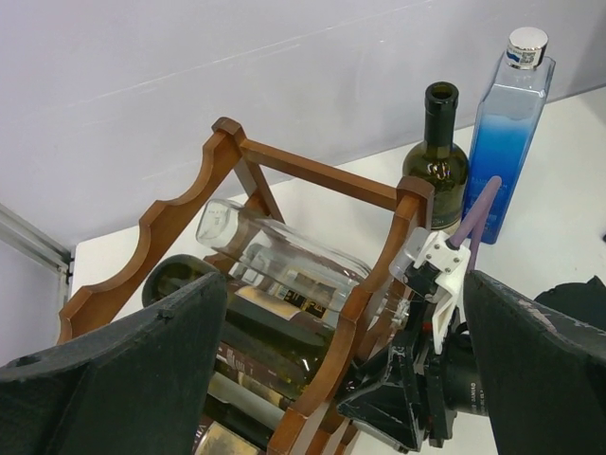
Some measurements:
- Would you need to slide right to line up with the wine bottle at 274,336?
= no
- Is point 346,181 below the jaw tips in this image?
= no
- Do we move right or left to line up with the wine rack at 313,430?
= left
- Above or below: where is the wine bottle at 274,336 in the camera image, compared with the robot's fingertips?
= below
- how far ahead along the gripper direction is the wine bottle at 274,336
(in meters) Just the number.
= 0.080
